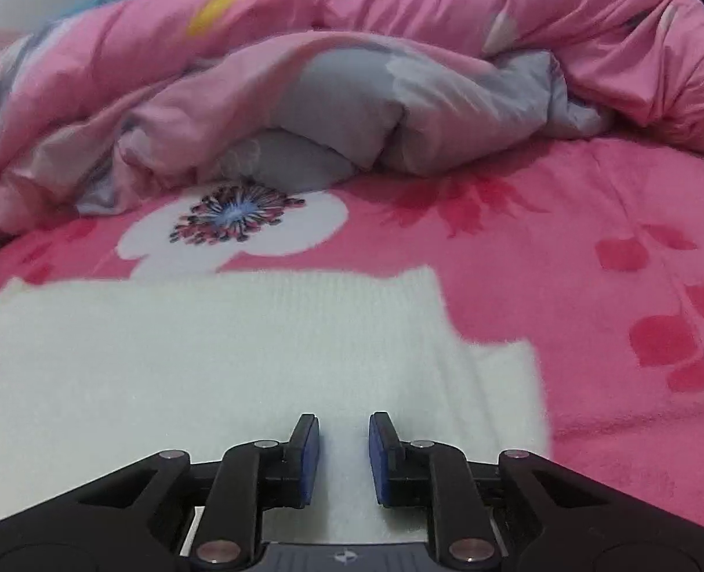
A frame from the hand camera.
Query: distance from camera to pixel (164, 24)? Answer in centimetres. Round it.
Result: 40 centimetres
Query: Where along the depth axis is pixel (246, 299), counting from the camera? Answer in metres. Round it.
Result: 0.21 metres
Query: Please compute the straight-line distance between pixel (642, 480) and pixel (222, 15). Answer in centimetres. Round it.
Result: 53 centimetres
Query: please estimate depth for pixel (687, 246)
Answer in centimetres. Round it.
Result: 26 centimetres
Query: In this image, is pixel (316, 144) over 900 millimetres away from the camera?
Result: no
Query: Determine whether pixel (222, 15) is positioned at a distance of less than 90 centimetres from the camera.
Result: yes
